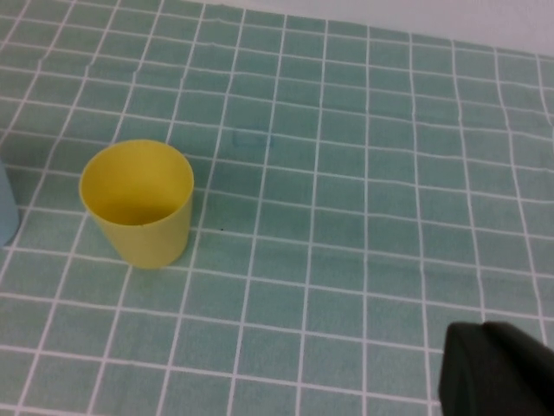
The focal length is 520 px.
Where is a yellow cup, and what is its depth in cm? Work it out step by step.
Position in the image: (137, 184)
Opposite edges: (110, 146), (183, 251)
Apparent size = √((183 − 110)² + (251 − 146)²) = 128 px
Actual size ≈ 10.2 cm
Depth = focal length × actual size ÷ apparent size = 520 × 10.2 ÷ 128 = 41.4 cm
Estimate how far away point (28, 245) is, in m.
0.432
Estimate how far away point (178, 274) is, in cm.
43.0
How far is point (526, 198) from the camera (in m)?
0.511
